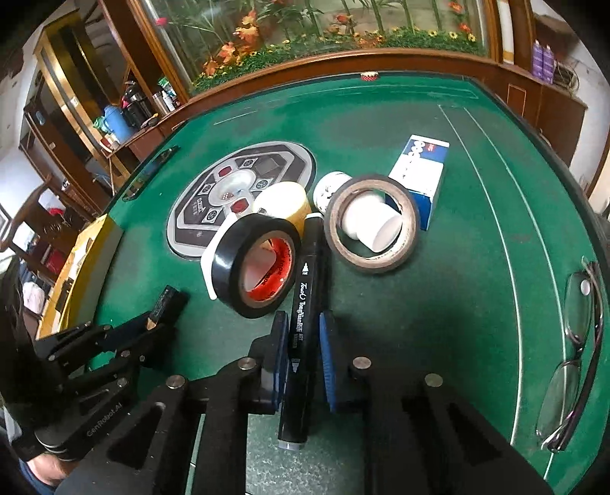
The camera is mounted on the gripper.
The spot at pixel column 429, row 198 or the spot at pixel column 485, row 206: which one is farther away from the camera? spot at pixel column 485, row 206
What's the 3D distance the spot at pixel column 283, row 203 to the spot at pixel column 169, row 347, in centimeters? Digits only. 14.6
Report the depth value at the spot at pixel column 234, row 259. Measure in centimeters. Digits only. 11.1
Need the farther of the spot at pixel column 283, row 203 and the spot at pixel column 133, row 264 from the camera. spot at pixel column 133, row 264
